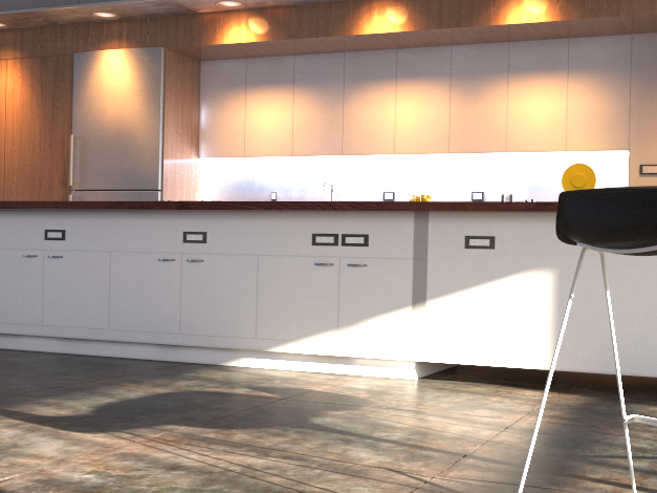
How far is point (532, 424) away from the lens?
371 centimetres

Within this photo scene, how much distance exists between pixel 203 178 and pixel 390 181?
183 cm

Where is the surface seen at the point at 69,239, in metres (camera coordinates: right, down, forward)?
(-1.62, -0.04, 5.96)

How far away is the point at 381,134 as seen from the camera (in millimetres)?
7946

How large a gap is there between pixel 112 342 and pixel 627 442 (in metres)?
4.12

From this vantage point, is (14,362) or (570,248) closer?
(570,248)

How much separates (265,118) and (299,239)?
3359mm

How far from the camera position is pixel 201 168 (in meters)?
8.77

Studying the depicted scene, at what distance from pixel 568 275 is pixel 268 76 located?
4.48 metres

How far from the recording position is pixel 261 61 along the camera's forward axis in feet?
27.7

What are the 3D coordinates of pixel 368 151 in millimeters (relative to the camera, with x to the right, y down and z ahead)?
(344, -815, 7998)

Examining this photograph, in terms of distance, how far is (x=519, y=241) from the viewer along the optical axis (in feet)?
15.6

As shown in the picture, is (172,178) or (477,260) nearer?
(477,260)

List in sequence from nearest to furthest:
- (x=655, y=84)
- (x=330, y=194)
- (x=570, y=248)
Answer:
1. (x=570, y=248)
2. (x=655, y=84)
3. (x=330, y=194)

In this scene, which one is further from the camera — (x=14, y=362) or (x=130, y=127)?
(x=130, y=127)

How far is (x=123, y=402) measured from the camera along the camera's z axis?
412 centimetres

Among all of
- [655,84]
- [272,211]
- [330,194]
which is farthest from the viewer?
[330,194]

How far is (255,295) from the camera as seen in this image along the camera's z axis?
5.39 m

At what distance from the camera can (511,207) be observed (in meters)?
4.65

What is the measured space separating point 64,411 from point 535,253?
2.39m

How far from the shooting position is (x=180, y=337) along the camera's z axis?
5.60 meters

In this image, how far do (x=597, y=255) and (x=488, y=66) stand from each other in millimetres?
3341

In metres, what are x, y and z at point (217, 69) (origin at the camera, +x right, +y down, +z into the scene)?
(-1.02, -1.62, 8.64)
